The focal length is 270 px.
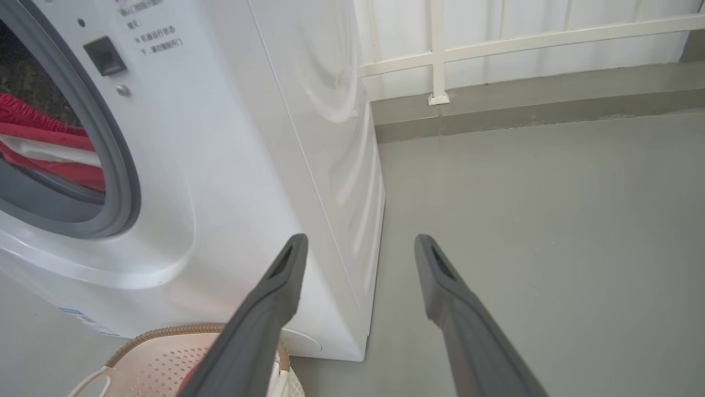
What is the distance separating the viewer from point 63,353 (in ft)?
2.045

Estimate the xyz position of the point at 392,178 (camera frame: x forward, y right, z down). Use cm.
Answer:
(86.8, 13.3, -13.4)

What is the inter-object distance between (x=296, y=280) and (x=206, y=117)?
14.9 centimetres

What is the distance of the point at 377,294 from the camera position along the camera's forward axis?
56.0cm

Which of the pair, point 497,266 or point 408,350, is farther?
point 497,266

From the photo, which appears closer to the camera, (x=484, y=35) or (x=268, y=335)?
(x=268, y=335)

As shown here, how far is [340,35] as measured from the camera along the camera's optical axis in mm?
399

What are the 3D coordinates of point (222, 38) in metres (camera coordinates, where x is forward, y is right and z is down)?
(0.153, -0.074, -0.105)

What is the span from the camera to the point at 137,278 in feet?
1.240

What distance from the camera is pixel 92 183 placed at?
385mm

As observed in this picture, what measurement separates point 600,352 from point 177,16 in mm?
628

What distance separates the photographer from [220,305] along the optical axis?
14.64 inches

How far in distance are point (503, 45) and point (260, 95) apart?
1088mm

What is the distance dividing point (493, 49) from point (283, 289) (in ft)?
3.890

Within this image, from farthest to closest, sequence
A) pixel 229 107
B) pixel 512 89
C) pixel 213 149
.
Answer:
pixel 512 89 > pixel 213 149 > pixel 229 107

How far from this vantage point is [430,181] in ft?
2.667

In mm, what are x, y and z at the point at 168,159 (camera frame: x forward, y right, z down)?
(233, -159, -54)

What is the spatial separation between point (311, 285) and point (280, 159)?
150 mm

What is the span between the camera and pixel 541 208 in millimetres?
643

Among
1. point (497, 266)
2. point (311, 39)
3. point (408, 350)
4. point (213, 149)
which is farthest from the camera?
point (497, 266)

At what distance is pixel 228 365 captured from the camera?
0.061 metres

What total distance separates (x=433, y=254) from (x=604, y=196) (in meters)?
0.790
